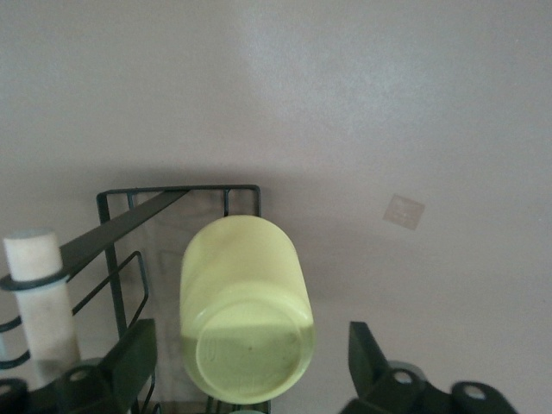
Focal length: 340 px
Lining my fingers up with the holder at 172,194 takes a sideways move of seven centimetres left.
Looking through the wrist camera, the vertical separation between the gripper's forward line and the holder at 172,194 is six centimetres up.
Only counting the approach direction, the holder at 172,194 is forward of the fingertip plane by eleven centimetres.
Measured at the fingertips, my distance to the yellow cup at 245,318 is three centimetres.
